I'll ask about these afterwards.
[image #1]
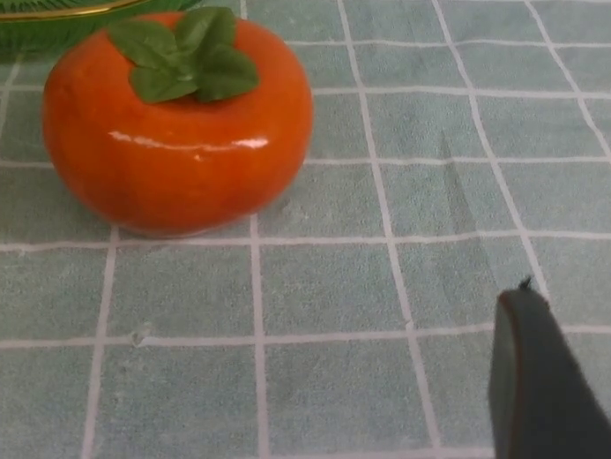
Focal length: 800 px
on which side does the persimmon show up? Left
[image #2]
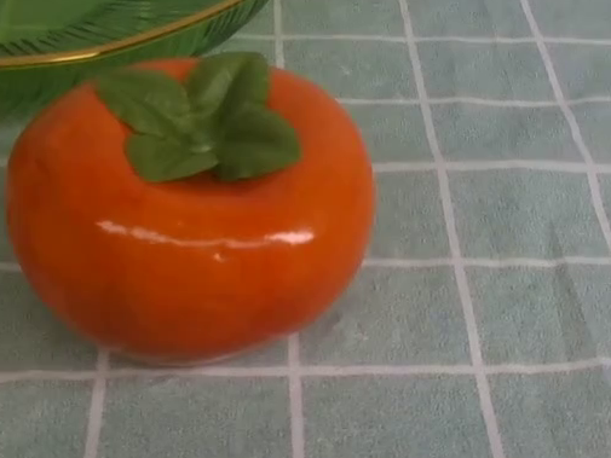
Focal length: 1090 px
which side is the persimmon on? Left
